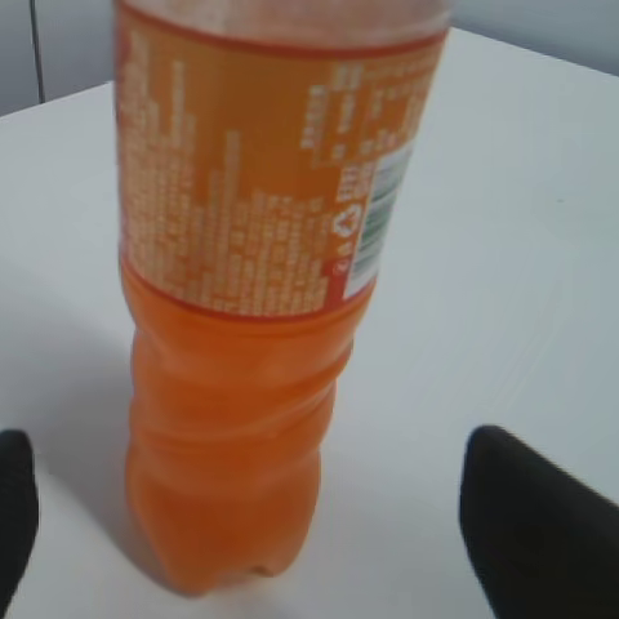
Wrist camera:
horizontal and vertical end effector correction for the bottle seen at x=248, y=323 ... 0 cm to the right, 2 cm up
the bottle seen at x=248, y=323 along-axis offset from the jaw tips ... 1 cm
